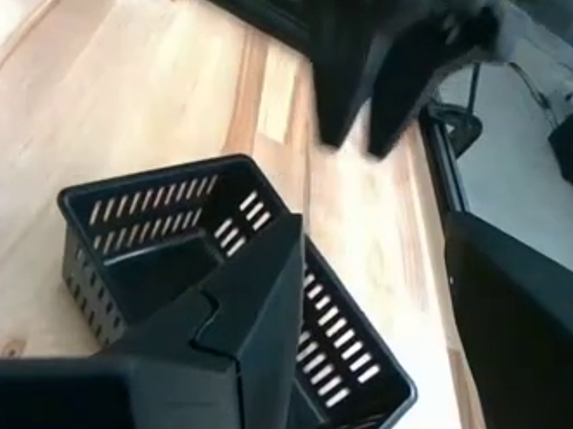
Which way along the left-right axis of the frame is the hand from the basket at (161,222)?
=> right
Would a 9 inches forward shift leave the gripper's fingertips beyond the basket at (161,222)?
=> yep
